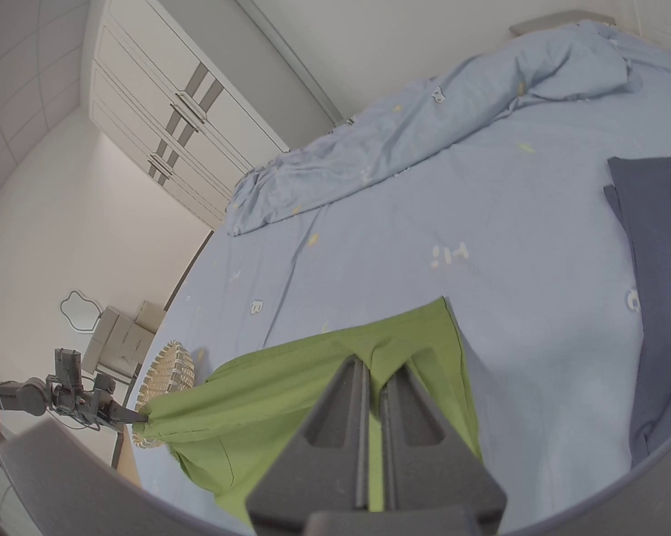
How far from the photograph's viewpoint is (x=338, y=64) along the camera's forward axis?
1.077m

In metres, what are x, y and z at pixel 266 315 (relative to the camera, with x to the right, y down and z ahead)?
(-0.137, 0.095, 0.464)

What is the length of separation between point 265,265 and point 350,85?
1.276 m

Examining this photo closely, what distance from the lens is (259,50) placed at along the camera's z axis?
3.208 ft

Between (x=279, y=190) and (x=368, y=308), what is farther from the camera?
(x=279, y=190)

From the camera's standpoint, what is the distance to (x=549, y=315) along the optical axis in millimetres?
163

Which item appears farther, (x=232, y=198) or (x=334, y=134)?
(x=232, y=198)

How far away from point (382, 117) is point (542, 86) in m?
0.392

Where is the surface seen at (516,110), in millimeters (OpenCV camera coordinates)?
(353, -308, 313)

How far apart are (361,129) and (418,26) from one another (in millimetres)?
918

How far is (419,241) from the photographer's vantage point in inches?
12.46

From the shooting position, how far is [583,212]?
0.170 metres

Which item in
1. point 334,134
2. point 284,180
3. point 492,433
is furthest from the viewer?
point 334,134

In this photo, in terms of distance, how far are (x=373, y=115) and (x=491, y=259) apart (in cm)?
54.8

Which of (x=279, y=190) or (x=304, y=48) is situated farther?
(x=304, y=48)

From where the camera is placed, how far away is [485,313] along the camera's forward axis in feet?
0.686

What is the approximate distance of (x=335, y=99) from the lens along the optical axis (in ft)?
4.235

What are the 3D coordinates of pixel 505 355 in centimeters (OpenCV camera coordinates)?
(15.2, 8.6, 17.7)

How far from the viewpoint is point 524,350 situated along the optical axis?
0.548 ft

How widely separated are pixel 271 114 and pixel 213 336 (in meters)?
1.077

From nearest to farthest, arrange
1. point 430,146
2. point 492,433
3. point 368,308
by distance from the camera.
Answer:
1. point 492,433
2. point 368,308
3. point 430,146

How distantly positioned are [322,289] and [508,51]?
0.624 meters

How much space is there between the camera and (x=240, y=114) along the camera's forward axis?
1.025m
